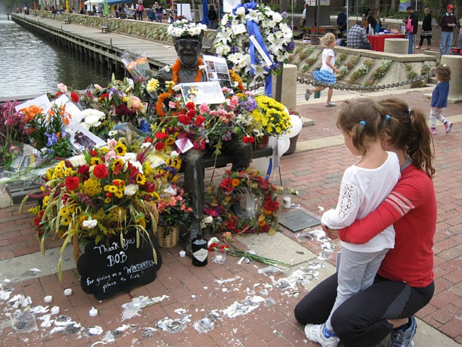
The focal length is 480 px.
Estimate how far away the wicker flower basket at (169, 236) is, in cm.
409.0
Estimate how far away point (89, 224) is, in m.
3.104
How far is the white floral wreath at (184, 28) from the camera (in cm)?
475.0
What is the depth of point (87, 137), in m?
4.156
